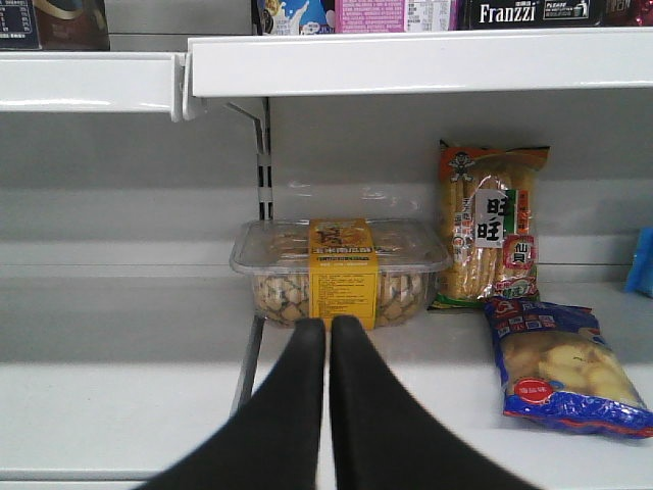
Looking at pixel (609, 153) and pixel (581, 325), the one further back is pixel (609, 153).
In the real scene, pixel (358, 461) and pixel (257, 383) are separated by 17 in, point to point.
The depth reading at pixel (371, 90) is 10 in.
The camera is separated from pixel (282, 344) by 22 in.
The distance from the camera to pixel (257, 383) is 19 in.
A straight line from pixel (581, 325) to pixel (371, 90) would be 15 in long.
